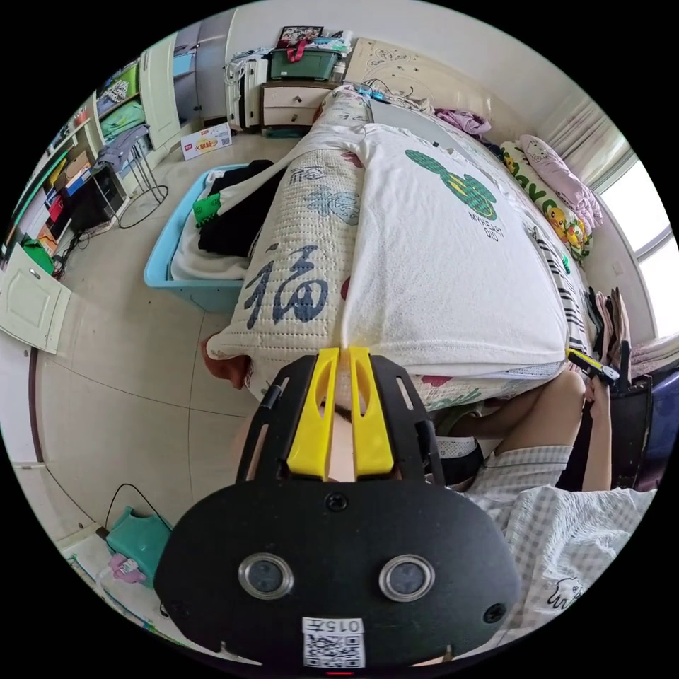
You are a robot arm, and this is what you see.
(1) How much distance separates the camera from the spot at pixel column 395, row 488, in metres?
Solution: Around 0.048 metres.
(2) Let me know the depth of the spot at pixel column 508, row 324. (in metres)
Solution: Around 0.248 metres.
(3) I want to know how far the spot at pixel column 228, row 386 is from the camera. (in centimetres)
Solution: Around 62.5 centimetres.
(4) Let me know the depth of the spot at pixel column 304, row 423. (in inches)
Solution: Around 3.0 inches.
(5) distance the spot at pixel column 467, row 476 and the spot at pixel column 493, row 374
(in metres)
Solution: Around 0.337 metres.
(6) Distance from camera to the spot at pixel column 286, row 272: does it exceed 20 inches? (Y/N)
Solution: N.
